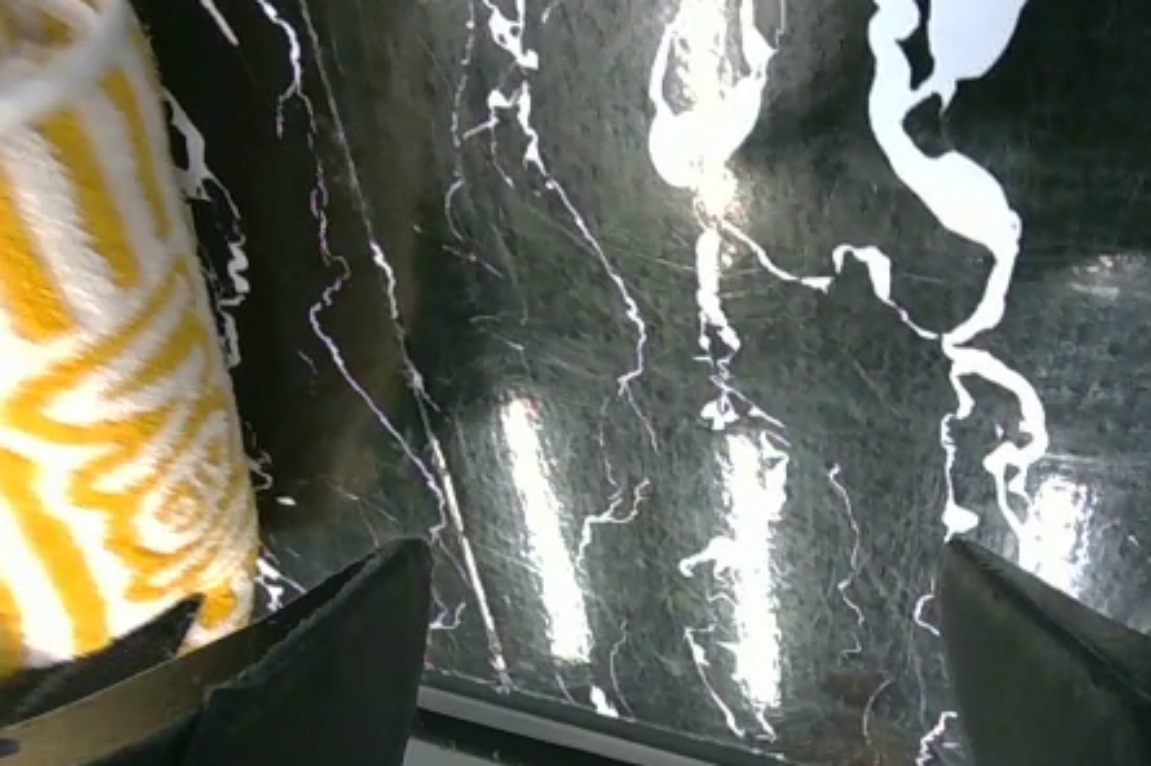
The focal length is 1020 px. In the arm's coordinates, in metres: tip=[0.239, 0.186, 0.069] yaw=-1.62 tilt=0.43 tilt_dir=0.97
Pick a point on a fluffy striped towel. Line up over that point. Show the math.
Fluffy striped towel: pixel (53, 480)
Where the gripper would land: (801, 351)
Error right in the image ≈ -0.134 m
Error up in the image ≈ -0.021 m
Image right, in the arm's axes = (cos(yaw), sin(yaw)) = (cos(-1.62), sin(-1.62)) = (-0.049, -0.999)
Image up, in the arm's axes = (-sin(yaw), cos(yaw)) = (0.999, -0.049)
Move = error right × image right + error up × image up = -0.134 × (-0.049, -0.999) + (-0.021) × (0.999, -0.049) = (-0.014, 0.135) m
New position = tip + move = (0.239, 0.186) + (-0.014, 0.135) = (0.225, 0.321) m
Distance to move = √((-0.014)² + 0.135²) = 0.136 m
Lined up before moving (within 0.02 m)? 0.136 ≥ 0.02, so no
